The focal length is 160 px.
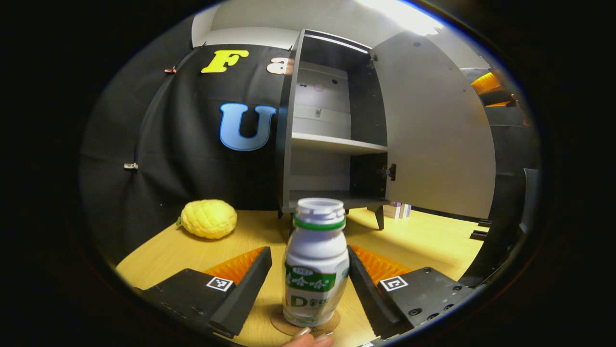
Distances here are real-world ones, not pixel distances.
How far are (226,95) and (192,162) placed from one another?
463 mm

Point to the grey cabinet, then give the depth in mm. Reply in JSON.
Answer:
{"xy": [332, 144], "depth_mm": 436}

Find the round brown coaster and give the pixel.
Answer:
(288, 326)

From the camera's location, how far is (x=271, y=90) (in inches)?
31.18

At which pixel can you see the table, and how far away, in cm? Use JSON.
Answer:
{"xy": [414, 240], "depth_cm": 39.1}

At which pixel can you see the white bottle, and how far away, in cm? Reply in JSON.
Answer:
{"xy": [315, 270], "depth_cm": 9.2}

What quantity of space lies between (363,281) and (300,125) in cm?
68.7

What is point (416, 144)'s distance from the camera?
1.186 feet

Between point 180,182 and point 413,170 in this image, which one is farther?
point 180,182

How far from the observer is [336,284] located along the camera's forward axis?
0.094 m

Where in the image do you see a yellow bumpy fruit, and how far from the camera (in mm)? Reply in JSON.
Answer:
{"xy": [208, 219], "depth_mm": 361}

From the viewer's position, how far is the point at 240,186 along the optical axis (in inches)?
29.40

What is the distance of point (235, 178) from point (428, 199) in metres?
0.814

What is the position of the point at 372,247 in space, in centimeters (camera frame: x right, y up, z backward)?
(19.8, -24.7, -38.8)

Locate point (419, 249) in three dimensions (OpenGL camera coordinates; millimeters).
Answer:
(348, -259, -327)

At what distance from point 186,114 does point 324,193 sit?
869mm

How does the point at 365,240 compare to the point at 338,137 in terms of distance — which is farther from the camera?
the point at 338,137

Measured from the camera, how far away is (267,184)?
797mm

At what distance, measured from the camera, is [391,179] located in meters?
0.455

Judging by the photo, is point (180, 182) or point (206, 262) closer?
point (206, 262)

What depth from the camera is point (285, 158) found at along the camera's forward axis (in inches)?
14.69

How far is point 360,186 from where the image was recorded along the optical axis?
63.2 centimetres
